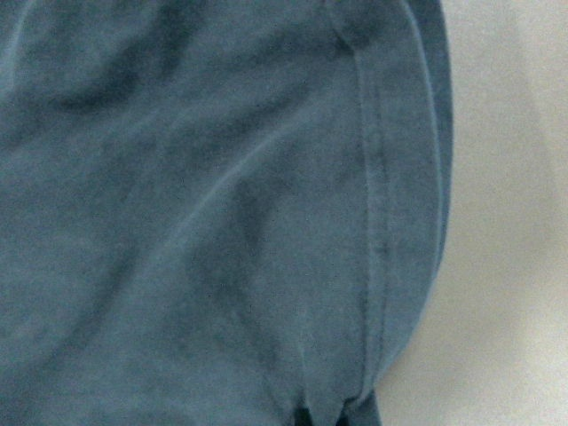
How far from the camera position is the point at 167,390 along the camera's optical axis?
0.15m

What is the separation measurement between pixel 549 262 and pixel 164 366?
142 millimetres

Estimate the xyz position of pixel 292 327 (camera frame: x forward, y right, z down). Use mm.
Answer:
(142, 3, 40)

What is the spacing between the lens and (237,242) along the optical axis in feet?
0.49

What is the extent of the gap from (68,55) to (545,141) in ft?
0.58

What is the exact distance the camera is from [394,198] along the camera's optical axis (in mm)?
139

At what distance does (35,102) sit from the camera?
0.540ft

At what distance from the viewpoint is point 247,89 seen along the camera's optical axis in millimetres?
151

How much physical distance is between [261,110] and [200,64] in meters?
0.03

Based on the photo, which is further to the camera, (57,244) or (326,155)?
(57,244)

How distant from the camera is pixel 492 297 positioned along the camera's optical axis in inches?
5.70

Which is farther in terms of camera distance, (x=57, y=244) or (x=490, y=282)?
(x=57, y=244)

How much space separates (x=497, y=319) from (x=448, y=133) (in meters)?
0.07

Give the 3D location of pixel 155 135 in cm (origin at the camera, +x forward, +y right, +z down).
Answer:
(15.8, -5.0, -2.9)

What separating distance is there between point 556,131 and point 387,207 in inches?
2.33

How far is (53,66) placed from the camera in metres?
0.16

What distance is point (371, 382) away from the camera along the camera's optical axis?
0.440 feet

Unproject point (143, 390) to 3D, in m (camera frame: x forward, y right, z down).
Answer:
(0.154, -0.053, 0.067)

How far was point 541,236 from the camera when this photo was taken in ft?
0.46

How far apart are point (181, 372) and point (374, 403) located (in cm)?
7.0
